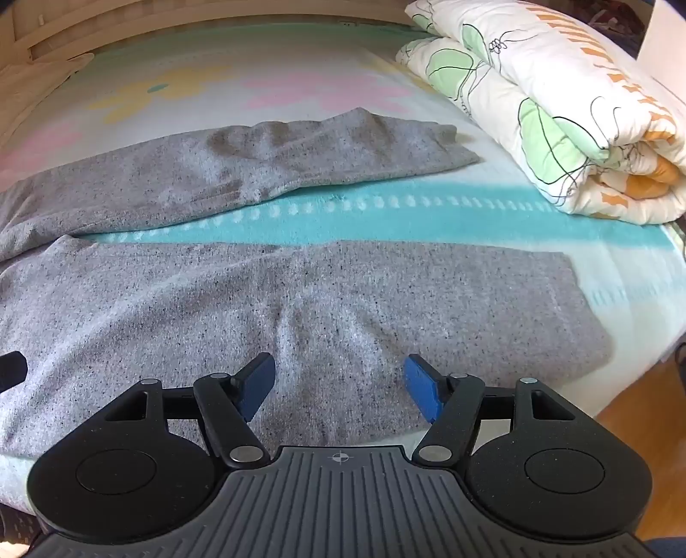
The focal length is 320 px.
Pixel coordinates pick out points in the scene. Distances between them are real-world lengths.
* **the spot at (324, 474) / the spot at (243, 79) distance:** 61.6cm.
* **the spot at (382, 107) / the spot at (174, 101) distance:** 33.2cm.
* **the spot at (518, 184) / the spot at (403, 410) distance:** 33.6cm.
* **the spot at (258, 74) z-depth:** 49.1cm.
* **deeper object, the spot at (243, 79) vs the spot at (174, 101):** The spot at (243, 79).
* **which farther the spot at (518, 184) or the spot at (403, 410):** The spot at (518, 184).
